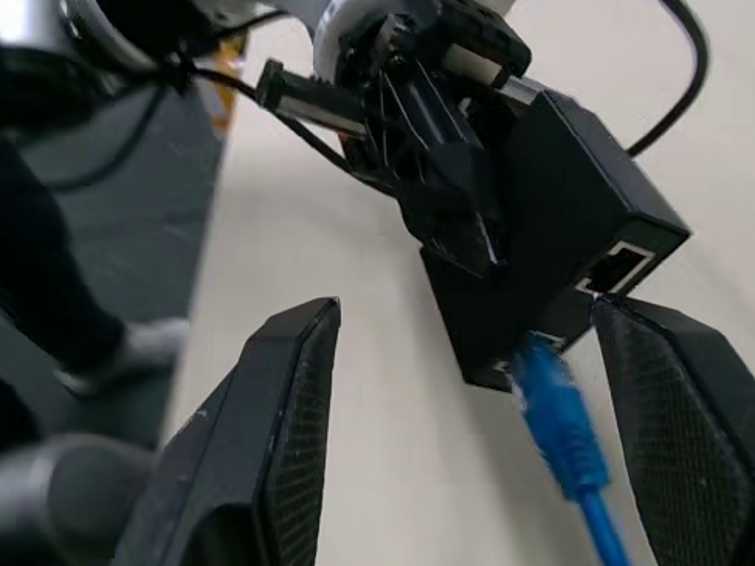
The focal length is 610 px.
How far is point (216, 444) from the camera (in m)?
0.063
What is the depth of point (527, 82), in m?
0.192
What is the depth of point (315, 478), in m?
0.077
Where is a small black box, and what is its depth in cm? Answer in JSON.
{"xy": [589, 225], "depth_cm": 12.1}
